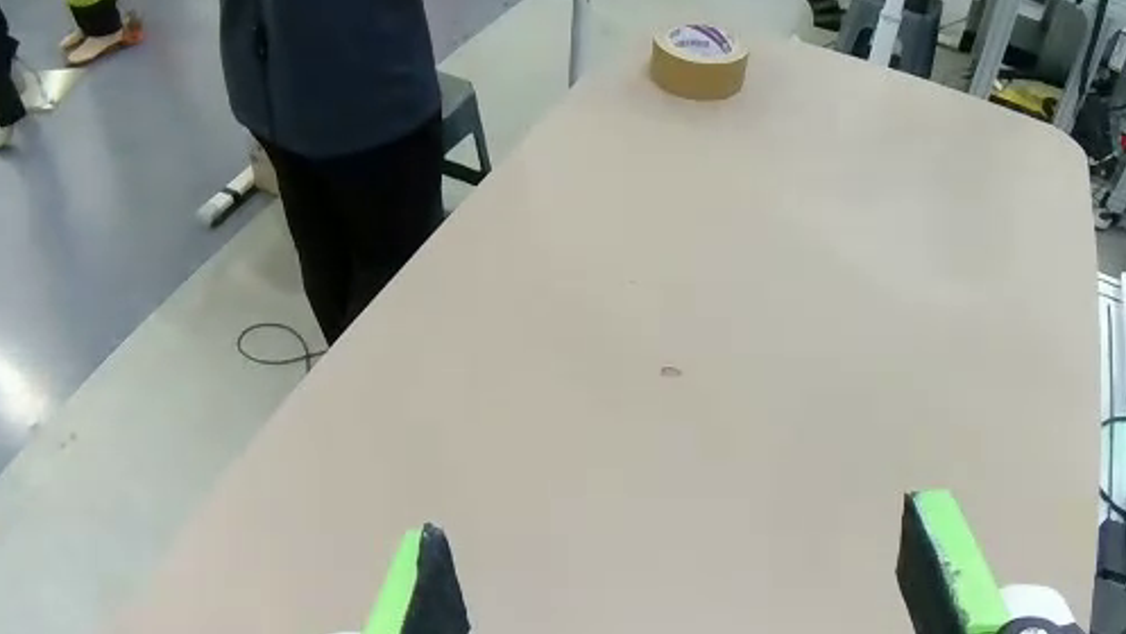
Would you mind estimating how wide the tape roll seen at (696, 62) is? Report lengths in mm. I'd put it at 109 mm.
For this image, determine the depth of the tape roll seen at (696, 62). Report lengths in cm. Roughly 85.9 cm.
